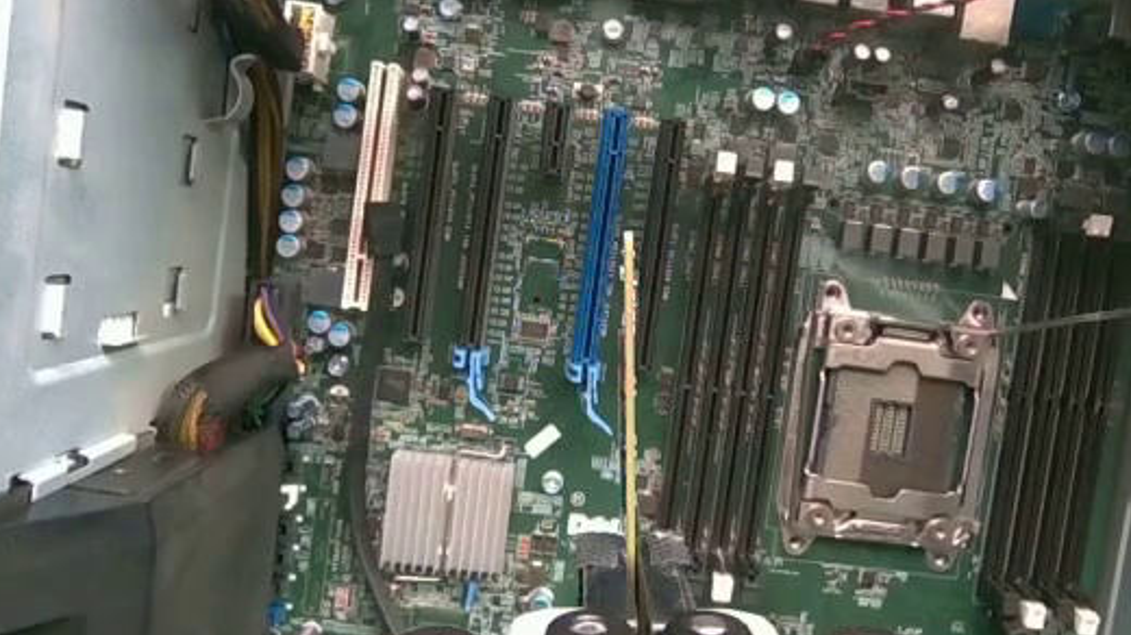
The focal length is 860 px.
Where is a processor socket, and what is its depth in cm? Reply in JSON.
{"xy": [888, 416], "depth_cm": 31.5}
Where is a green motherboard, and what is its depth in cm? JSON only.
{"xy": [884, 133], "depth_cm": 31.3}
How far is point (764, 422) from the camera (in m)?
0.31
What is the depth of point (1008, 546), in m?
0.32
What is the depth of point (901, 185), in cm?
31.0
